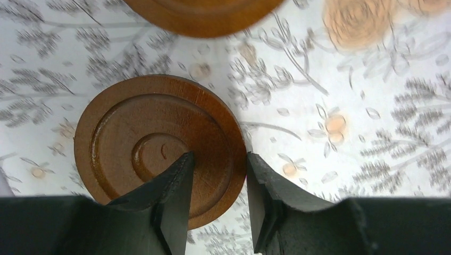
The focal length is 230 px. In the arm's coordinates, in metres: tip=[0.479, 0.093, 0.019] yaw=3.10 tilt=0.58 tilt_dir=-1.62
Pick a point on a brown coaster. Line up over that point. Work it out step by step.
Brown coaster: at (138, 144)
Going straight down, the gripper lands at: (223, 158)
Error right in the image: about -0.053 m
Error up in the image: about 0.011 m
Image right, in the arm's axes = (cos(yaw), sin(yaw)) = (cos(3.10), sin(3.10)) = (-0.999, 0.042)
Image up, in the arm's axes = (-sin(yaw), cos(yaw)) = (-0.042, -0.999)
Move = error right * image right + error up * image up = -0.053 * (-0.999, 0.042) + 0.011 * (-0.042, -0.999) = (0.052, -0.013) m
New position = tip + move = (0.479, 0.093) + (0.052, -0.013) = (0.531, 0.080) m
Length of the move = sqrt(0.052^2 + (-0.013)^2) = 0.054 m
Lined up to begin with (within 0.02 m)? 0.054 >= 0.02, so no
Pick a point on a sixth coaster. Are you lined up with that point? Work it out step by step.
Sixth coaster: at (202, 13)
Going straight down, the gripper lands at: (223, 158)
Error right in the image: about -0.011 m
Error up in the image: about 0.086 m
Image right, in the arm's axes = (cos(yaw), sin(yaw)) = (cos(3.10), sin(3.10)) = (-0.999, 0.042)
Image up, in the arm's axes = (-sin(yaw), cos(yaw)) = (-0.042, -0.999)
Move = error right * image right + error up * image up = -0.011 * (-0.999, 0.042) + 0.086 * (-0.042, -0.999) = (0.007, -0.086) m
New position = tip + move = (0.479, 0.093) + (0.007, -0.086) = (0.486, 0.007) m
Length of the move = sqrt(0.007^2 + (-0.086)^2) = 0.086 m
Lined up (within 0.02 m)? 0.086 >= 0.02, so no
